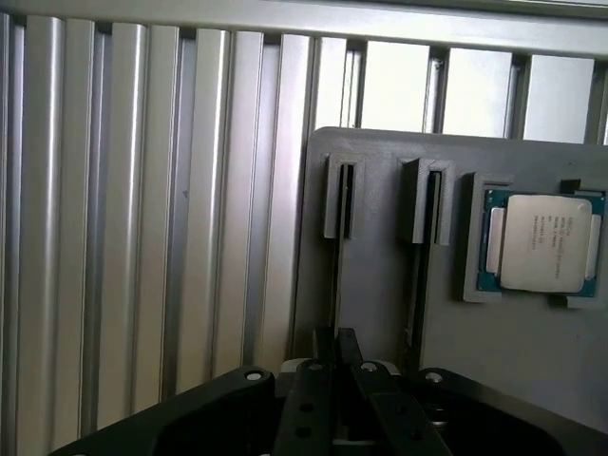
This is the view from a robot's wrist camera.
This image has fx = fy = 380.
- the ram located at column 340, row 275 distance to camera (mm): 164
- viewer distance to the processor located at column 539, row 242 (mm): 163
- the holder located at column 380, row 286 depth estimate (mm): 178
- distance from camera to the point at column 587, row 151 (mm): 174
